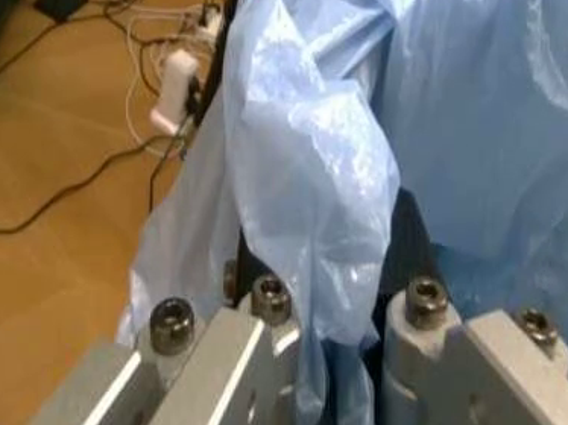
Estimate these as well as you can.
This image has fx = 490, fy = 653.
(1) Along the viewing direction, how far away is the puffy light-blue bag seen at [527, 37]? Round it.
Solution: 12 cm
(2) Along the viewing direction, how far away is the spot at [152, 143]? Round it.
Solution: 131 cm
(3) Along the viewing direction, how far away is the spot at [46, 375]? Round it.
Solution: 87 cm
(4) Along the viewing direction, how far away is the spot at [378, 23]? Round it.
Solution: 11 cm
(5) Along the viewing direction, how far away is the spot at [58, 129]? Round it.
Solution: 121 cm
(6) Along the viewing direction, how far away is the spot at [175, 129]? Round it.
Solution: 134 cm
